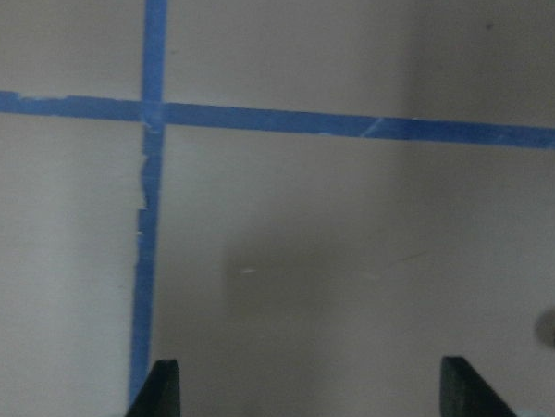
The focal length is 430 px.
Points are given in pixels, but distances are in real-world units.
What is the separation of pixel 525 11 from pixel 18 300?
281mm

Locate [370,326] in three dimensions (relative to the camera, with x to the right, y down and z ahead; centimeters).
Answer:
(4.8, 6.0, 21.9)

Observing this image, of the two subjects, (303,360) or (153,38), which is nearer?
(153,38)

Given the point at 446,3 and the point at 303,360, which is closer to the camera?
the point at 446,3

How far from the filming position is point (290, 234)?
0.211 meters

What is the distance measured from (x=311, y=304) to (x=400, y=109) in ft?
0.342

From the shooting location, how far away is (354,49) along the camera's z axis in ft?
0.651

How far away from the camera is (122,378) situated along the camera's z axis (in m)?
0.222

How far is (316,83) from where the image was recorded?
20.1 centimetres

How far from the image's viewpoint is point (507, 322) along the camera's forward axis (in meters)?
0.220

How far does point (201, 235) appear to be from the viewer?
0.211 meters

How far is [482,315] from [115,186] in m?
0.195

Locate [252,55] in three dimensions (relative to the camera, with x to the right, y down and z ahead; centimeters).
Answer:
(-1.2, -7.1, 19.8)

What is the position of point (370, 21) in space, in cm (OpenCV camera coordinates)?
(4.2, -8.5, 19.7)

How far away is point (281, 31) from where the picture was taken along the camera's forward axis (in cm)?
19.7

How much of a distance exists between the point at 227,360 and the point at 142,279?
0.060 metres

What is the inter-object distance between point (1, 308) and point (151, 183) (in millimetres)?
102

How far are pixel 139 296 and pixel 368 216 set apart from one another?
12.1cm

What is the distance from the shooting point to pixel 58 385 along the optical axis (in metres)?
0.223

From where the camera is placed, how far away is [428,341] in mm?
221
